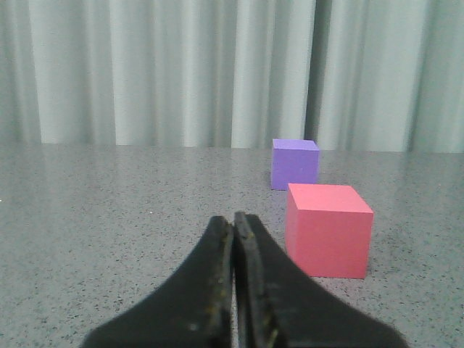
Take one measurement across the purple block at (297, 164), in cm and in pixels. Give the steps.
True size ≈ 6.3 cm
Opposite edges: (271, 164), (318, 164)
Apparent size = 318 - 271 = 47 px
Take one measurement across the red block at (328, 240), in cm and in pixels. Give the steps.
True size ≈ 8.2 cm
Opposite edges: (326, 277), (331, 185)
Apparent size = √((331 - 326)² + (277 - 185)²) = 92 px
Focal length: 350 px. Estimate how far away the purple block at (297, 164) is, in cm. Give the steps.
Depth = focal length · true size / apparent size = 350 · 6.3 / 47 = 46.9 cm
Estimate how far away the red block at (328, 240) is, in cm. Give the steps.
Depth = focal length · true size / apparent size = 350 · 8.2 / 92 = 31.2 cm
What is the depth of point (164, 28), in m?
0.676
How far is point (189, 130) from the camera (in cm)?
70.9
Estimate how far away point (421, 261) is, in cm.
32.8
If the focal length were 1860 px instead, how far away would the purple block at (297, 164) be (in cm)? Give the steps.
Depth = focal length · true size / apparent size = 1860 · 6.3 / 47 = 249.3 cm
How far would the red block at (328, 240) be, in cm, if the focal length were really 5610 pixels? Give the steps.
Depth = focal length · true size / apparent size = 5610 · 8.2 / 92 = 500.0 cm
